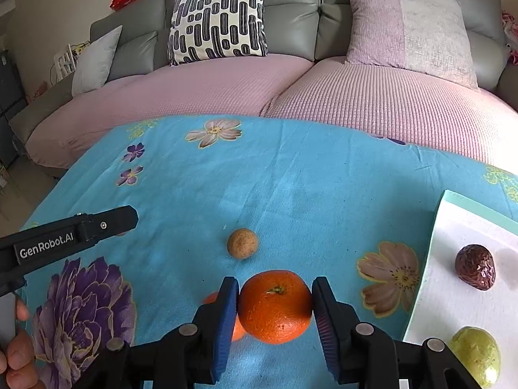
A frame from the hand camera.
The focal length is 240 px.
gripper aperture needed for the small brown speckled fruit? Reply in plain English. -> Close to 1.1 inches.
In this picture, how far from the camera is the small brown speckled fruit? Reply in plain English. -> About 7.7 inches from the camera.
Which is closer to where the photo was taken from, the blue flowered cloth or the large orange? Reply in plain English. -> The large orange is nearer.
